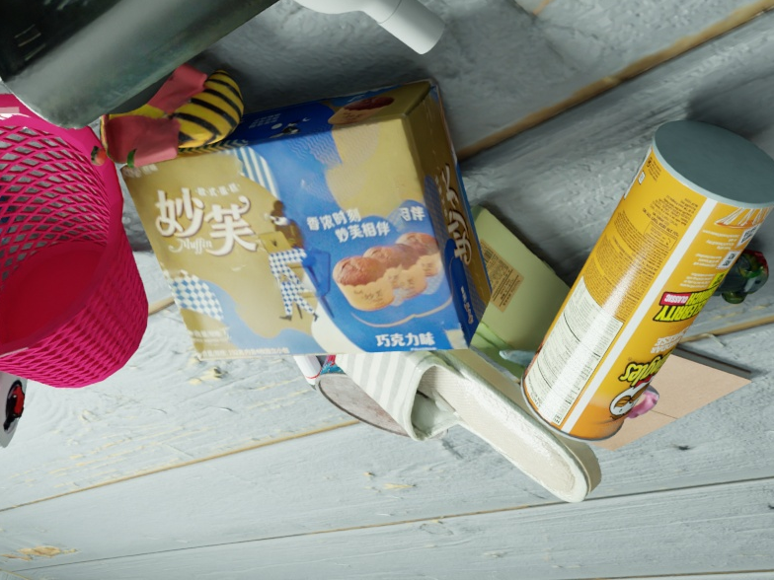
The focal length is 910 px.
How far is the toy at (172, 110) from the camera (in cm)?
56.2
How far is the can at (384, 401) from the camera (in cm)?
84.2
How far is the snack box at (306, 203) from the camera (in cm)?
59.2
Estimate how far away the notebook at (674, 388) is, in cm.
83.1
